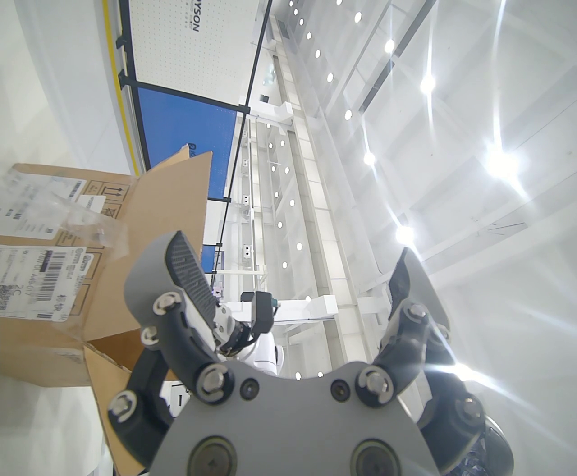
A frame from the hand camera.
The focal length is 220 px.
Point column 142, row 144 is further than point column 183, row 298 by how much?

2.28 meters more distance.

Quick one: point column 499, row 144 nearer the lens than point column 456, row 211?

Yep.

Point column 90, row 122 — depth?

I'd say 1.47 meters.

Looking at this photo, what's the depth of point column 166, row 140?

It's roughly 2.37 meters from the lens.

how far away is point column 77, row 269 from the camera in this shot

0.21 meters or so.

